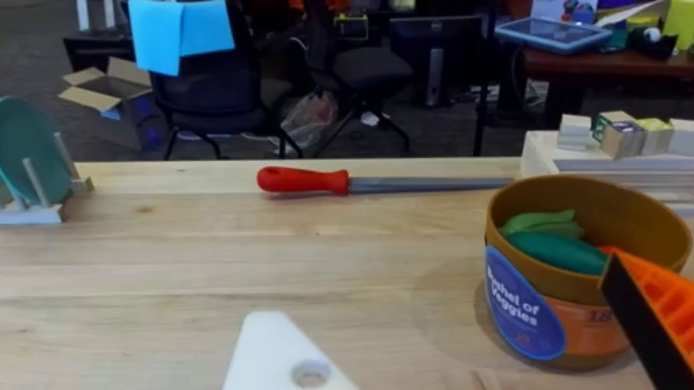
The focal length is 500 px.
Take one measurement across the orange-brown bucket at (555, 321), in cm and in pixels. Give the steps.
Actual size ≈ 15.5 cm
Opposite edges: (588, 177), (588, 368)
Size in pixels = 368 - 177 = 191 px
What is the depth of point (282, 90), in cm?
218.1
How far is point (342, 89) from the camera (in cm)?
235.5
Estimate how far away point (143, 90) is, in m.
2.745
